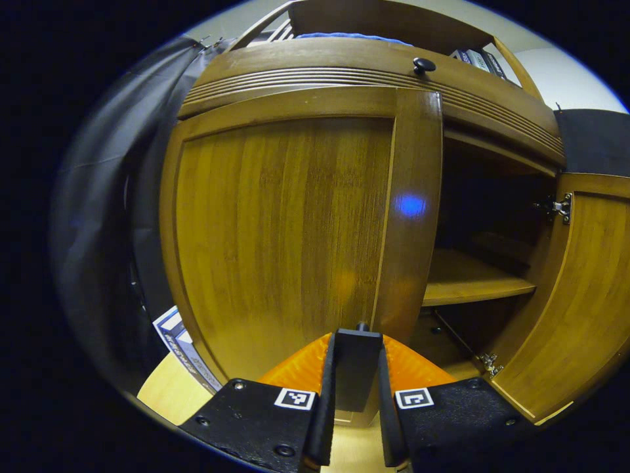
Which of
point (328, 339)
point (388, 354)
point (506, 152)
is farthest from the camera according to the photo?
point (506, 152)

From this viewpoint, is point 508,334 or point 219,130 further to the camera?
point 508,334

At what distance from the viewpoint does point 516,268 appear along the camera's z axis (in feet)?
0.76

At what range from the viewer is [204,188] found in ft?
0.50

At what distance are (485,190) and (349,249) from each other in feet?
1.36

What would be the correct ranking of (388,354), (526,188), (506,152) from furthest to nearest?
(526,188) → (506,152) → (388,354)

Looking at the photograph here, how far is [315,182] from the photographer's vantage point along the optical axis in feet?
0.43

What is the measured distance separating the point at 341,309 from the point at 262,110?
17.8 cm

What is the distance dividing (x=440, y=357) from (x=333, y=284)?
0.43 metres

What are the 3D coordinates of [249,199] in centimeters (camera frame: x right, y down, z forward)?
(-4.8, -3.0, 14.4)

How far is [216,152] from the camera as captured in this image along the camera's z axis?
14.6cm

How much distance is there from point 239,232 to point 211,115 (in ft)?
0.41

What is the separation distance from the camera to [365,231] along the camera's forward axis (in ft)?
0.43

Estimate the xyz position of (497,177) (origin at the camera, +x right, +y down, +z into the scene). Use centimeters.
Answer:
(35.1, -13.9, 28.1)

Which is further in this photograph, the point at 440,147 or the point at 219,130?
the point at 219,130

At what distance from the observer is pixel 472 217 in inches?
15.26

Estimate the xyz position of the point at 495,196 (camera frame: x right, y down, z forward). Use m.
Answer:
(0.361, -0.097, 0.302)

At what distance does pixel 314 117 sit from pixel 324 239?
3.74 inches

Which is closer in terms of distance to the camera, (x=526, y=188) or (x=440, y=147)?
(x=440, y=147)

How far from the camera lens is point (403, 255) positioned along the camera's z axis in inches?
4.91

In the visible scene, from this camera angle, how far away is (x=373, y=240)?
13.2 cm

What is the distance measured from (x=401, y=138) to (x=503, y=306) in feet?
1.32

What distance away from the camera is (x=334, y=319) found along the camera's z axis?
149 mm
